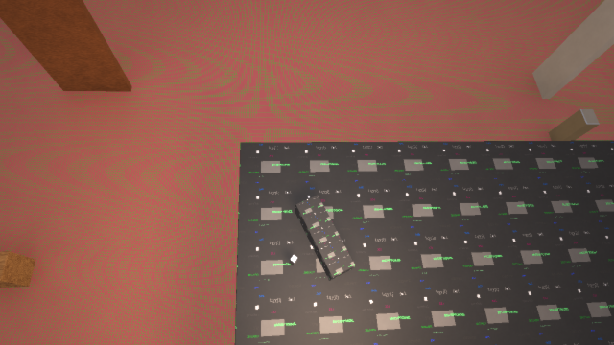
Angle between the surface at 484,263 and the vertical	90°
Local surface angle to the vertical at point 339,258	90°
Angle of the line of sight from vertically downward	25°
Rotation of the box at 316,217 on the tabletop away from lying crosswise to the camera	64°
